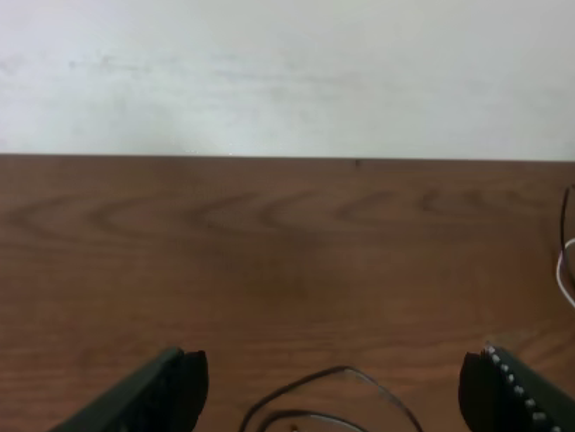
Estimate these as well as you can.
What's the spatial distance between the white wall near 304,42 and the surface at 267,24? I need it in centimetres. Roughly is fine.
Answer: 5 centimetres
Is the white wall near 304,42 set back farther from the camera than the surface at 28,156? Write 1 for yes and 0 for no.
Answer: 0
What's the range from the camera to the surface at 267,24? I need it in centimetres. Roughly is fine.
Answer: 51 centimetres
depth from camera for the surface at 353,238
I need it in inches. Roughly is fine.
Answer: 24 inches
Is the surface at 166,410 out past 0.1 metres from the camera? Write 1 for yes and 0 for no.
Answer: 0
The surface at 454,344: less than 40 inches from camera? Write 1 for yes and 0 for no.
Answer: 1
